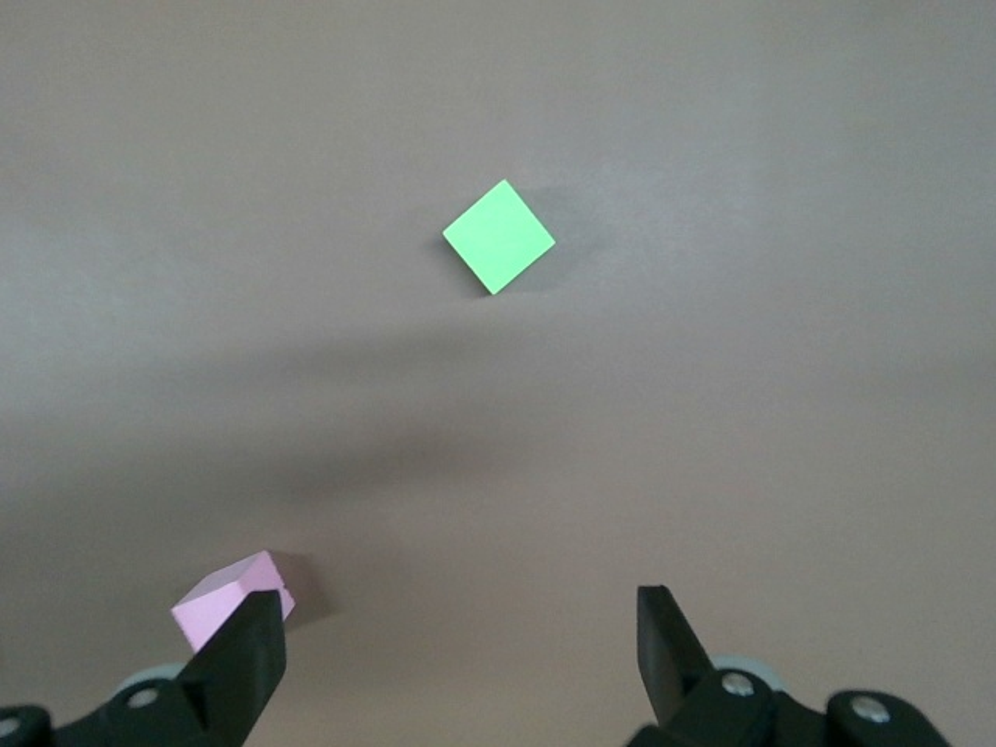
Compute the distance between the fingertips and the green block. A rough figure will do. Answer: About 323 mm
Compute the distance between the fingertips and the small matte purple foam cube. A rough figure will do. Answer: About 406 mm
